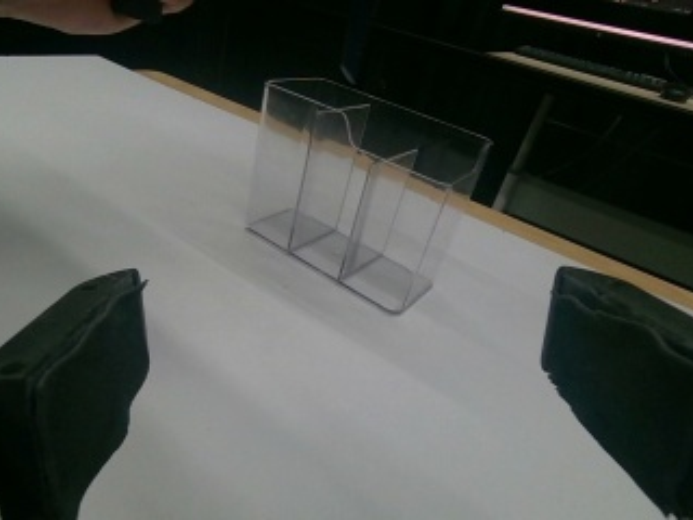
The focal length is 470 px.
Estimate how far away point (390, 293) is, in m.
0.274
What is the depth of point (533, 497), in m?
0.192
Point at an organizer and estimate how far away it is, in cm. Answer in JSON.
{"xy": [367, 167], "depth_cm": 25.3}
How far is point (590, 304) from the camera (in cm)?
8.0
